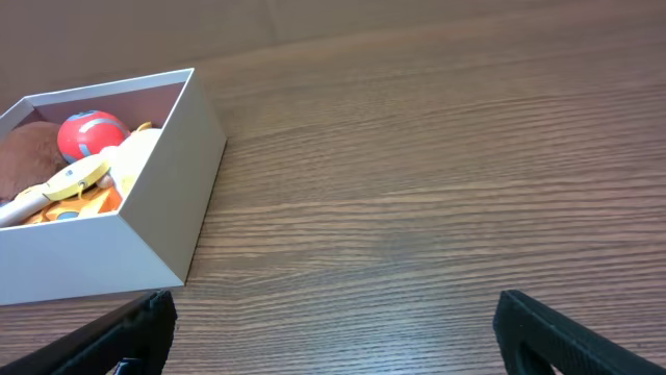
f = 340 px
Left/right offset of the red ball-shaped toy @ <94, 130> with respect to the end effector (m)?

Close to 0.217 meters to the left.

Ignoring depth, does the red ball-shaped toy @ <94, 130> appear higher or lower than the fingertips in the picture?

In the picture, the red ball-shaped toy @ <94, 130> appears higher than the fingertips.

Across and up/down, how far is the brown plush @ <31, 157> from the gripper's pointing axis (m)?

The gripper should go 0.264 meters to the left and 0.028 meters down.

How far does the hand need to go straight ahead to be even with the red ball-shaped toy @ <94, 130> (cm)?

About 22.6 centimeters, forward only.

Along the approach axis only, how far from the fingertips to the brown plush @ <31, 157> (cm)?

Still 20.4 centimeters.

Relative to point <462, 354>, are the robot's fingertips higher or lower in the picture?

The robot's fingertips are higher in the picture.

